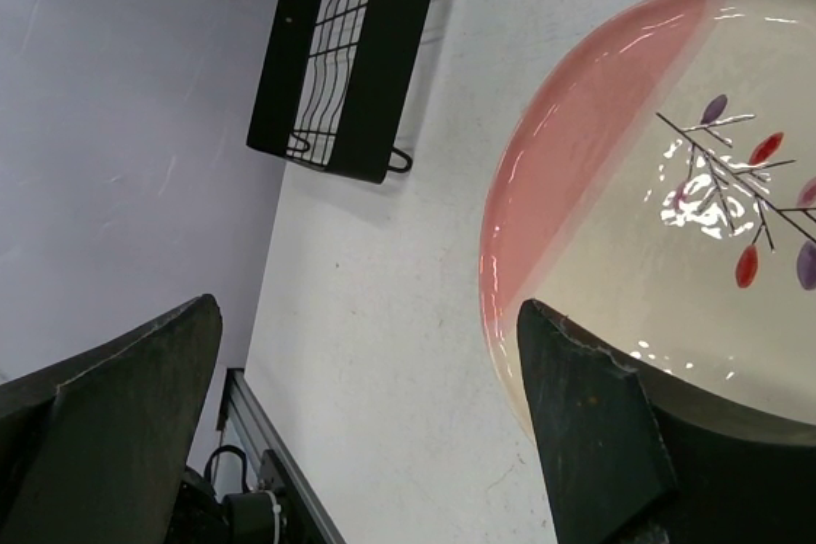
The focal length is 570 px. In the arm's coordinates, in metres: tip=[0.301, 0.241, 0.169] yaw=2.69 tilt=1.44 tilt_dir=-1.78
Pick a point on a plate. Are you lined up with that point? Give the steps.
Plate: at (674, 191)
Spot straight below the gripper: (691, 364)
Error right in the image ≈ 0.010 m (measured parallel to the ground, though from here the point appears left of the landing spot)
Error up in the image ≈ 0.067 m
Image right, in the arm's axes = (cos(yaw), sin(yaw)) = (cos(2.69), sin(2.69)) = (-0.900, 0.436)
Image up, in the arm's axes = (-sin(yaw), cos(yaw)) = (-0.436, -0.900)
Move = error right × image right + error up × image up = 0.010 × (-0.900, 0.436) + 0.067 × (-0.436, -0.900) = (-0.038, -0.056) m
Target = tip + move = (0.301, 0.241) + (-0.038, -0.056) = (0.263, 0.185) m
Length of the move = √((-0.038)² + (-0.056)²) = 0.068 m
Lined up (within 0.02 m)? 0.068 ≥ 0.02, so no
